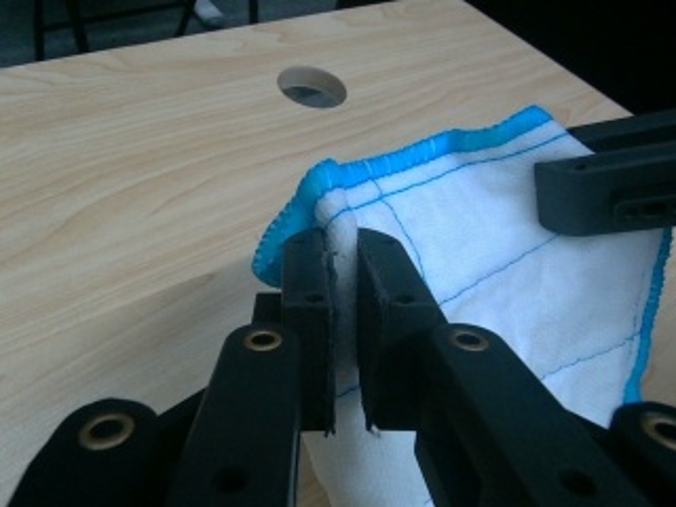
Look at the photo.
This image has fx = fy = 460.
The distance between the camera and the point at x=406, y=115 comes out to 33.0 cm.
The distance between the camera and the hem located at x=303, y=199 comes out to 10.8 cm.
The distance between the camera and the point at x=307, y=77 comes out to 34.4 cm.
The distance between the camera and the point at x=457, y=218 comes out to 12.1 cm.
